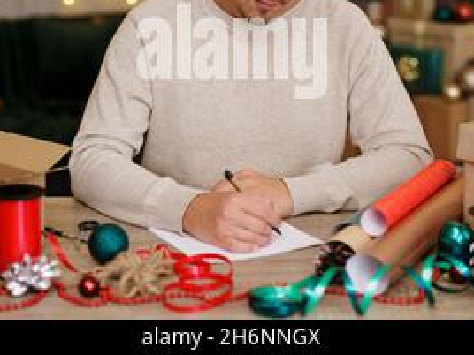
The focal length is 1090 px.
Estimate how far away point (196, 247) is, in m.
1.668
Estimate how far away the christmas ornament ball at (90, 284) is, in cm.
141.6
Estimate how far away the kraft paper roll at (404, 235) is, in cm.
152.3
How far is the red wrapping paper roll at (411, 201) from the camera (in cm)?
160.4
